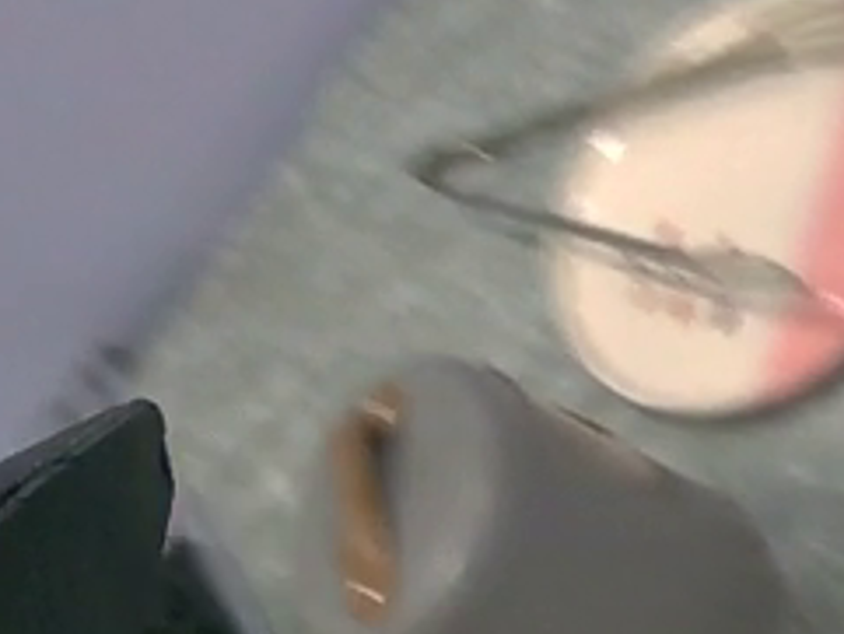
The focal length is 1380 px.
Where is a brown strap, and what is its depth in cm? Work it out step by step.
Location: (355, 446)
Opposite edges: (361, 621), (366, 401)
Span in the image = sqrt((366 - 361)**2 + (621 - 401)**2) = 220 px
Actual span ~ 7.4 cm
Depth = focal length * actual span / span in the image = 1380 * 7.4 / 220 = 46.4 cm
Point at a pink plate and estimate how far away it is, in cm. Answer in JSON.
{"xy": [814, 166], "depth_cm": 60.5}
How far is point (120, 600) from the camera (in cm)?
13.5
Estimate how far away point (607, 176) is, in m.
0.68
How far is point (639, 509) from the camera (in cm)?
48.2
